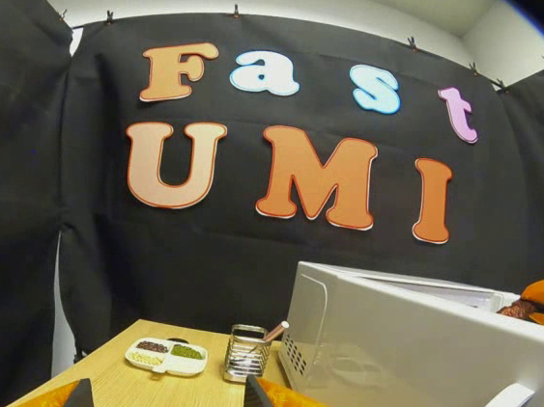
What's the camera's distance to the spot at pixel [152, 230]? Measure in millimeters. 855 millimeters
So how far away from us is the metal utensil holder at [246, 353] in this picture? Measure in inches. 19.7 inches
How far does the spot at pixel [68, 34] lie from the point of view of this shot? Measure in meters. 0.839 meters
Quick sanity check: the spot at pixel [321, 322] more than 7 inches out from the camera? Yes
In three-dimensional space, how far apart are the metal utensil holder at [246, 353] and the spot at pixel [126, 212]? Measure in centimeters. 61.1 centimeters
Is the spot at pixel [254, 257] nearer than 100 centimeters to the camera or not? Yes
